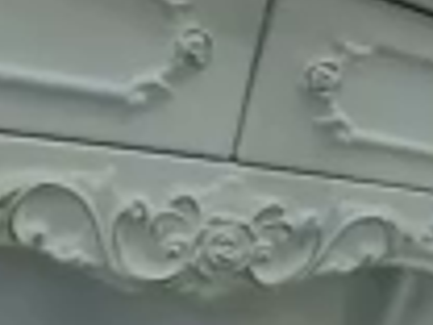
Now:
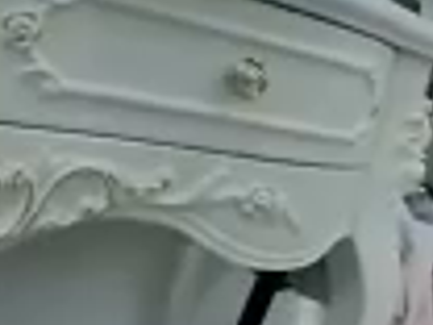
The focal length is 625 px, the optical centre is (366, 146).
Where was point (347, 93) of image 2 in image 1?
out of view
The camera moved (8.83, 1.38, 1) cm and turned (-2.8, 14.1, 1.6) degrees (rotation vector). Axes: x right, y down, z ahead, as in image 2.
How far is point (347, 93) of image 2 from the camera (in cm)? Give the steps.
Match in image 1: out of view, so can't triangulate
Depth by eye ≈ 54.0 cm
